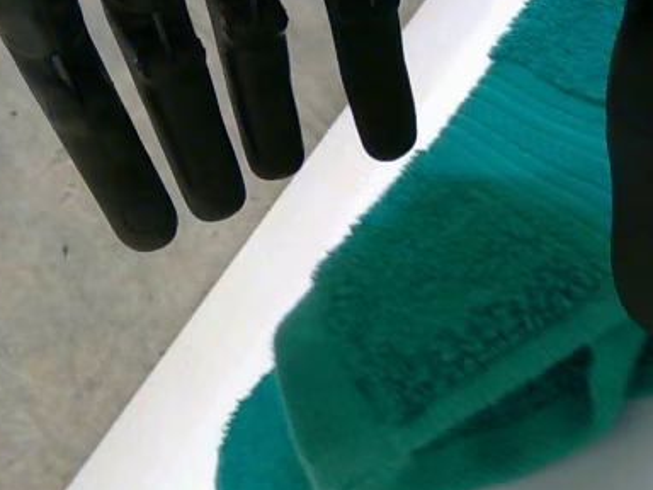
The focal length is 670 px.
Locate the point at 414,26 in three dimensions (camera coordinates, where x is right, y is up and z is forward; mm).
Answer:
(76, 186, 583)

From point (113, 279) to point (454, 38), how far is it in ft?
0.958

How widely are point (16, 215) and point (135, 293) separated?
0.312ft

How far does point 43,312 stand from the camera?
0.467m

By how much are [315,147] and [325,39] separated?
0.305ft

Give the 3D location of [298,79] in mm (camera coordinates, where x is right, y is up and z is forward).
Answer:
(-23, 138, 572)

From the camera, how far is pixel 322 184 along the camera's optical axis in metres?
0.463

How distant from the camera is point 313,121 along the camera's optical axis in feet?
1.882

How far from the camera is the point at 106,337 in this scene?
484mm

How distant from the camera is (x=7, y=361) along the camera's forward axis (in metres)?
0.455

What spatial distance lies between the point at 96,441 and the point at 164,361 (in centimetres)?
7.4

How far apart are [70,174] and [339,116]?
22.4cm

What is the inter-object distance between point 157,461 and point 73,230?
20.8 cm

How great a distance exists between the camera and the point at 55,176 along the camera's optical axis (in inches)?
18.84

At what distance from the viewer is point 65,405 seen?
46.8cm

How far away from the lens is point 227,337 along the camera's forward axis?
39.4 centimetres

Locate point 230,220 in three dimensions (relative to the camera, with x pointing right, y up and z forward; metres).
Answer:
(-0.075, 0.019, 0.534)

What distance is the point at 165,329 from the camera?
503mm
